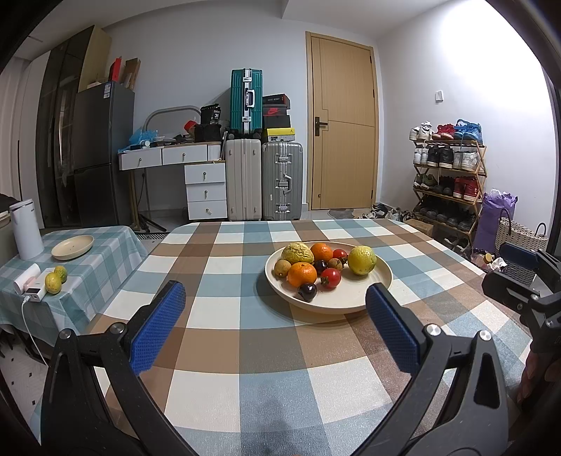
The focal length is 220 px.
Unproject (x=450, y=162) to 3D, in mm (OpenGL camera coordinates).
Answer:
(1331, 436, -1189)

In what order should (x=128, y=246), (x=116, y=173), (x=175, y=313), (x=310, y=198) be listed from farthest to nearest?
1. (x=310, y=198)
2. (x=116, y=173)
3. (x=128, y=246)
4. (x=175, y=313)

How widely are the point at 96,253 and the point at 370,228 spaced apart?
34.55 inches

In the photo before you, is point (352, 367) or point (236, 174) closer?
point (352, 367)

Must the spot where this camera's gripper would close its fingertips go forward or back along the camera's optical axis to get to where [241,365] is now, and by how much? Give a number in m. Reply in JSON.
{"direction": "forward", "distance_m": 0.046}

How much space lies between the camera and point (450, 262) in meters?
0.346

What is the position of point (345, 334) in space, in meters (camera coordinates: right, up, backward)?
(0.081, -0.132, -0.215)

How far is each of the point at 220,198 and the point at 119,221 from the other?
100.4 cm

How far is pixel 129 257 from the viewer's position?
29.48 inches

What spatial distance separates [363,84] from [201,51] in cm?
197.6

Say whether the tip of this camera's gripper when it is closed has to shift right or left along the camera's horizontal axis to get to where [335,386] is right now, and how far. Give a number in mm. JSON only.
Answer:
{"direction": "right", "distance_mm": 56}

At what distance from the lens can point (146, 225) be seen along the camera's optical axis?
6.033 feet

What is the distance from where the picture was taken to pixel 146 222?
1.924 meters

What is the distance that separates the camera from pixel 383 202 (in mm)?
2572

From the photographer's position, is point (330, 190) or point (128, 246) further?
point (330, 190)

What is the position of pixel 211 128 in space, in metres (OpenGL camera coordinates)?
(-0.535, 0.769, -1.656)

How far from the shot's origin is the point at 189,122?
1798mm

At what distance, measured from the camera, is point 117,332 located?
5.9 cm

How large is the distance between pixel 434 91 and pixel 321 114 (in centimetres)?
132.2

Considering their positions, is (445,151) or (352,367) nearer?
(352,367)

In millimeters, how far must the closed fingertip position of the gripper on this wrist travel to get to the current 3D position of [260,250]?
307

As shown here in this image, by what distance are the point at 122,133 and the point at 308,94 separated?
6.594ft

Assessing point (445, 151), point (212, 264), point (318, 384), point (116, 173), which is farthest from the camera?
point (116, 173)

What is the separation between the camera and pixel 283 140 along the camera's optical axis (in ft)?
6.091

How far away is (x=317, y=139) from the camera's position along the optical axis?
229.5 centimetres

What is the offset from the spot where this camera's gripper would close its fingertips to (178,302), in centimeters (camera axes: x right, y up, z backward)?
(-5.0, -0.9, 3.0)

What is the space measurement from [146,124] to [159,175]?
1.904ft
